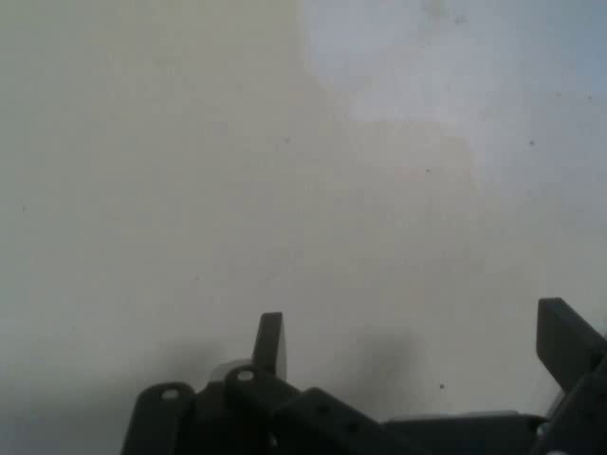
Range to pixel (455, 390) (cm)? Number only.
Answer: 27.4
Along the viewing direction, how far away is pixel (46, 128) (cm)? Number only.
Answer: 25.0
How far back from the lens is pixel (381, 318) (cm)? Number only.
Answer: 26.9
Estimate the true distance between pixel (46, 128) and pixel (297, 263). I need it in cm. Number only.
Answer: 12.4
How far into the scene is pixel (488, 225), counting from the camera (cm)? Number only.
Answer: 27.7
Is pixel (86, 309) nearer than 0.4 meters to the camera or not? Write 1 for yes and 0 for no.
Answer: 1
